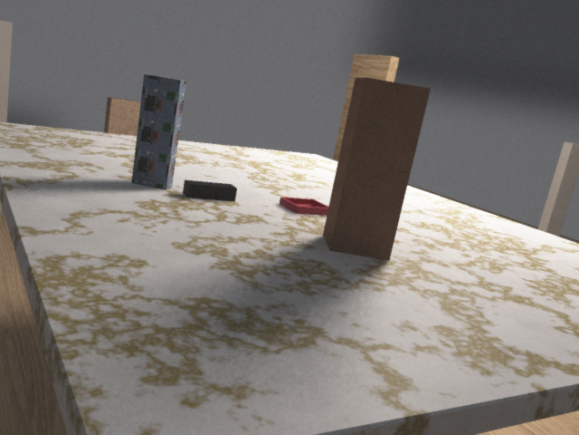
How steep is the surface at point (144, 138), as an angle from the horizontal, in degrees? 90
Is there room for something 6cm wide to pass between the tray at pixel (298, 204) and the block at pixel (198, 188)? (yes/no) yes
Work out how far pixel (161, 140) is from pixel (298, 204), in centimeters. 28
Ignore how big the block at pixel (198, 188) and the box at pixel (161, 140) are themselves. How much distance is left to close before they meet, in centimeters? 3
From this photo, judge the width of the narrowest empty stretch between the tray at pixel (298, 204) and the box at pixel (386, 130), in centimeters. 12
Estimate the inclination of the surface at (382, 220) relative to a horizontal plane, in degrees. 90
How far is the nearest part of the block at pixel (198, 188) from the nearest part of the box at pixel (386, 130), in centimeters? 20
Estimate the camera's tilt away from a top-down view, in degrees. 77
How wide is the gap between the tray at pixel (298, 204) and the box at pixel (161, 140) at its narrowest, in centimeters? 20
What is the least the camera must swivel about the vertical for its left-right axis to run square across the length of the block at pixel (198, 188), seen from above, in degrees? 62
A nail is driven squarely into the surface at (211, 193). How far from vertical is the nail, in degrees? 90
